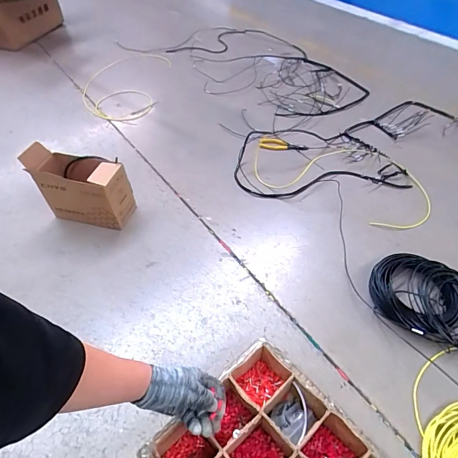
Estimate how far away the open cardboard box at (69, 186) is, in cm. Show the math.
Opposite edges: (17, 159), (132, 187)
Physical size: about 32.1 cm
Size in pixels = sqrt((132 - 17)^2 + (187 - 159)^2) = 118 px
Focal length: about 350 px
Depth = focal length * physical size / size in pixels = 350 * 32.1 / 118 = 95.2 cm
